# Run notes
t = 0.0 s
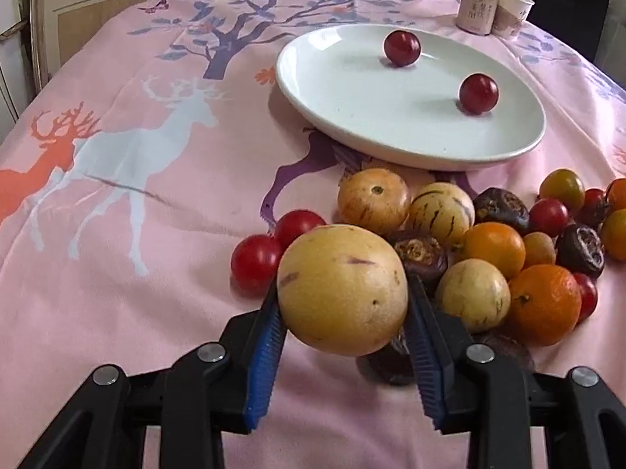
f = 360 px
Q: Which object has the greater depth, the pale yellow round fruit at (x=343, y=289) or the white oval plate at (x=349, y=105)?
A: the white oval plate
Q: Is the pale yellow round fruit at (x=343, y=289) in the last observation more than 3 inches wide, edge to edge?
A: no
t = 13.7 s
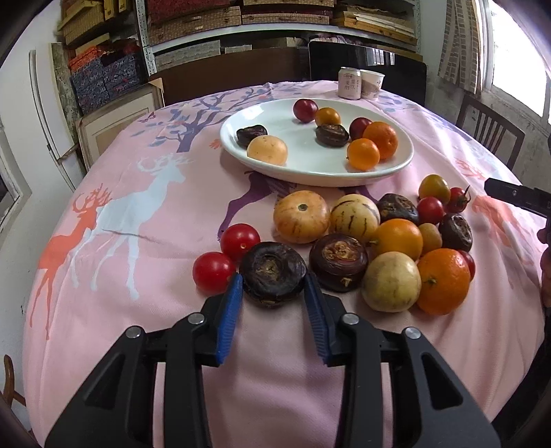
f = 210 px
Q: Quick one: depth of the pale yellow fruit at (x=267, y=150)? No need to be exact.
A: about 8 inches
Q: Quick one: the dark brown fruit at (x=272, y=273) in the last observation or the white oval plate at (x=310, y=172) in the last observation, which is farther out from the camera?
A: the white oval plate
